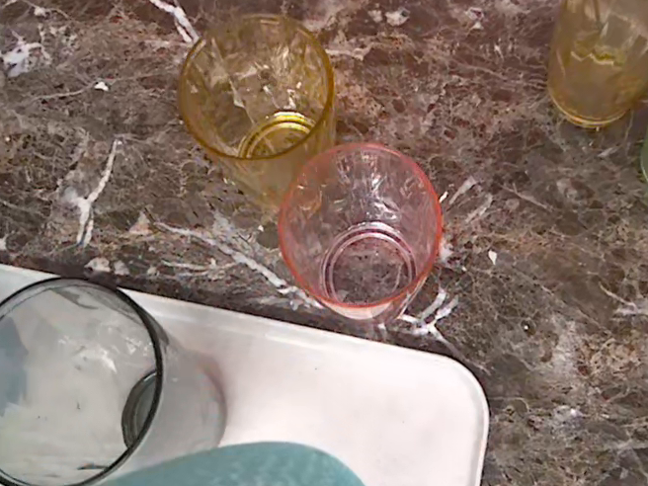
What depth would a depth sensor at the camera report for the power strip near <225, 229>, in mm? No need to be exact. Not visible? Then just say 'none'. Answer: none
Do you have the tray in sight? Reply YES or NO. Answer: YES
